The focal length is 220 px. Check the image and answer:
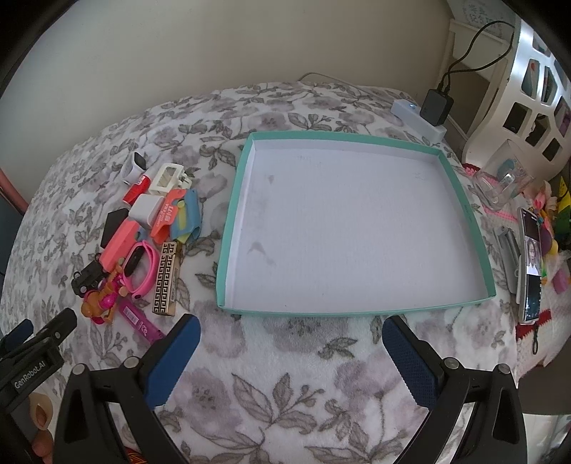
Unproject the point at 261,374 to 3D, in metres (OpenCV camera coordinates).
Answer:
(-0.025, 0.110, 0.174)

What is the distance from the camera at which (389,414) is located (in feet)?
0.48

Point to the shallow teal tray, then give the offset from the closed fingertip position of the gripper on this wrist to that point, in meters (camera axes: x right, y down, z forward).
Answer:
(228, 228), offset (-0.060, -0.059, 0.080)

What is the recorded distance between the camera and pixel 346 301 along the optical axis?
0.20 meters

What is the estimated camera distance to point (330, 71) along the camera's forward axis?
1.331 feet

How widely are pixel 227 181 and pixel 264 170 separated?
51mm

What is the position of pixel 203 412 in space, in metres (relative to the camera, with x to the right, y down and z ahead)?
(-0.081, 0.152, 0.155)

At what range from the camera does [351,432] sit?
5.66 inches

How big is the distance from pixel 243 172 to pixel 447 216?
271mm

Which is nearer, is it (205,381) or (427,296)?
(205,381)

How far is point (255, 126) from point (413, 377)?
37.8cm

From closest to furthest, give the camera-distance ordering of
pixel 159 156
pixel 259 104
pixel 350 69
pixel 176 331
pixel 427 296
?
pixel 176 331, pixel 427 296, pixel 159 156, pixel 259 104, pixel 350 69

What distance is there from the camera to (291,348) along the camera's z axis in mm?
184

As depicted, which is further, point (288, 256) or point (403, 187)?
point (403, 187)

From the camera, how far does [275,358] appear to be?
0.18 m

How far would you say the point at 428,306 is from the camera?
0.623ft

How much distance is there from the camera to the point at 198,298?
207mm

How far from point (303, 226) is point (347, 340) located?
12.5 centimetres
